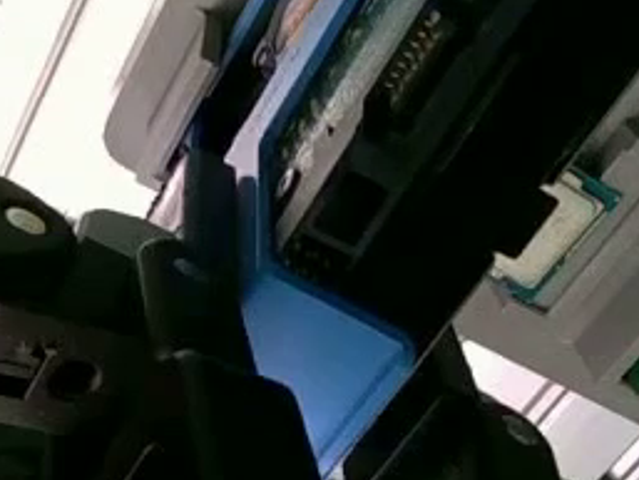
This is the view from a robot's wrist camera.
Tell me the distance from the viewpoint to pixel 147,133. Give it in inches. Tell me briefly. From the viewpoint of this photo, pixel 147,133 is 9.9 in away.
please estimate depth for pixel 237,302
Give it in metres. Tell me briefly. The camera is separated from pixel 237,302 by 0.111 m.
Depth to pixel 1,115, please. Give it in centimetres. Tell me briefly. From the lens, pixel 1,115 is about 26.0 cm away.
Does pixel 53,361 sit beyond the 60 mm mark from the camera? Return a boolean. True
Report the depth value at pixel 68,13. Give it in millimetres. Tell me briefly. Pixel 68,13 is at a depth of 249 mm.
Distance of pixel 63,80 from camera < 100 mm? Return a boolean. False
